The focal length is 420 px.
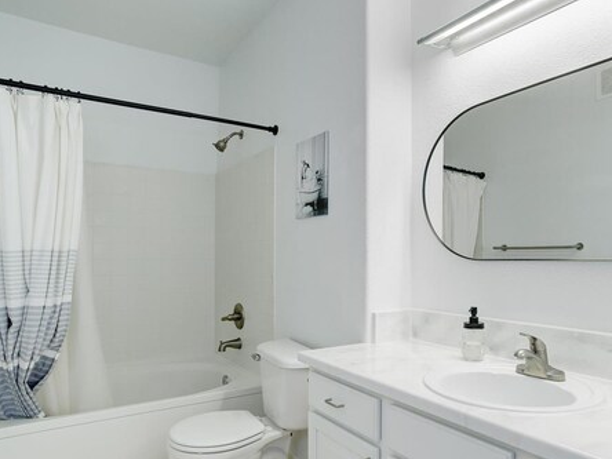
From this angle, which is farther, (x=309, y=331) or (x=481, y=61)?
(x=309, y=331)

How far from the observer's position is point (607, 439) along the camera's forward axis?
30.4 inches

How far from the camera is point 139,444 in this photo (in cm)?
216

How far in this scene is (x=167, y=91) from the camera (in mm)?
3464

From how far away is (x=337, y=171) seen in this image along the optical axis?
6.76 ft

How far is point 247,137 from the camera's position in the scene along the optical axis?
10.0ft

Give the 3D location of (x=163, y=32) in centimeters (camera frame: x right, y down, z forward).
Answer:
(-97, -135, 310)

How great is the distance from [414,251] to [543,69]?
88 cm

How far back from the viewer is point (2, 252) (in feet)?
6.72

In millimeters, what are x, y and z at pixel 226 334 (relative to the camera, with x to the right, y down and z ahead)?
(-580, 790, 3222)

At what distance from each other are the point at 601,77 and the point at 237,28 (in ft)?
7.81

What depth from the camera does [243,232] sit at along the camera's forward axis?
9.96ft

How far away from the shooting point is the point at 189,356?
3.33m

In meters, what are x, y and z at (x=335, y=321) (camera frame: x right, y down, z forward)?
(0.15, 0.44, 2.00)

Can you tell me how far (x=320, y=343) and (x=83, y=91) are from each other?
2449 mm

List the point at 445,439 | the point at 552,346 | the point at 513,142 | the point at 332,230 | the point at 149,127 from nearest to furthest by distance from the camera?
the point at 445,439 < the point at 552,346 < the point at 513,142 < the point at 332,230 < the point at 149,127

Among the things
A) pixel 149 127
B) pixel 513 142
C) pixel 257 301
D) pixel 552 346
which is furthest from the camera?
pixel 149 127

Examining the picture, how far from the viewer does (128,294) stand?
10.5 feet

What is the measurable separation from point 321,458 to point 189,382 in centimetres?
185

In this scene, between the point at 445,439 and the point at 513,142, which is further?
the point at 513,142

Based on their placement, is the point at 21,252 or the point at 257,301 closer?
the point at 21,252

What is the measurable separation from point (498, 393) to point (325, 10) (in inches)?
75.9

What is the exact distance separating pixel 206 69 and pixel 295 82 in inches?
56.9
